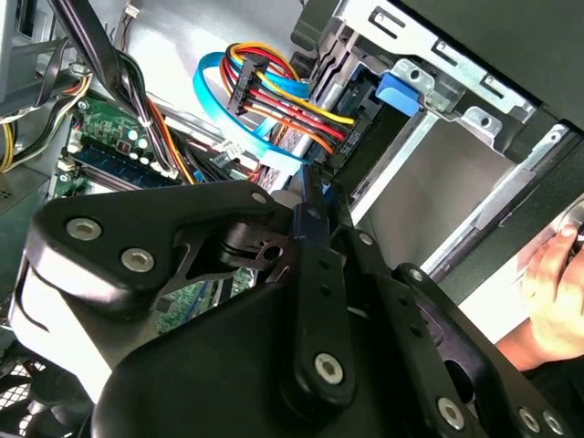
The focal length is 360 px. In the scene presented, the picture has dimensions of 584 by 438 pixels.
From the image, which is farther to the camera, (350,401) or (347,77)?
(347,77)

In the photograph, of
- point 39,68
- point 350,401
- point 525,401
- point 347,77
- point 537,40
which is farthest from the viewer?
point 39,68

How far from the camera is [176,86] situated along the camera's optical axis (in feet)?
0.95

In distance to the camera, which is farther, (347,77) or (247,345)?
(347,77)

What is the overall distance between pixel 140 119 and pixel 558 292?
39.4cm

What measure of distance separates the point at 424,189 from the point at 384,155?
95 mm

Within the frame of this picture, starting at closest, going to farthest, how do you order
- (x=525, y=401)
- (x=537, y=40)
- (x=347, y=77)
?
1. (x=525, y=401)
2. (x=537, y=40)
3. (x=347, y=77)

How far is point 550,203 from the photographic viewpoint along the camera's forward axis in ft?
0.47

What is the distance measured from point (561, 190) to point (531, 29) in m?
0.06

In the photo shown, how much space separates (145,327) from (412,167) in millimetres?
238

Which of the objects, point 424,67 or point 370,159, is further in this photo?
point 370,159

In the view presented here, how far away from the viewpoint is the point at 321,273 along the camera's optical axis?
8.8 centimetres

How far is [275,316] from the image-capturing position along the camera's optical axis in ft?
0.26

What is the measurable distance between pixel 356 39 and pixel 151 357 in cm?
15.5

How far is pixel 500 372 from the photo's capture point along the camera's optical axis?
0.09 meters

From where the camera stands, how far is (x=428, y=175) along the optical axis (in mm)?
242

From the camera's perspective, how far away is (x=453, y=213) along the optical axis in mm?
201

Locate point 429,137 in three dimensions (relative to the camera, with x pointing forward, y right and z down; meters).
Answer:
(0.263, 0.101, -0.058)

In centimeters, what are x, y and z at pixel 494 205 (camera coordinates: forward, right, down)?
(15.3, 8.7, -0.5)

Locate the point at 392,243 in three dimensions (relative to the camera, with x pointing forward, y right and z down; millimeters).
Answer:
(250, 71, 18)

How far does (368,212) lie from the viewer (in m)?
0.31

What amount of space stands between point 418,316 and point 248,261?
1.99 inches

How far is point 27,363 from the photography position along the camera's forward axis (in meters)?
0.33
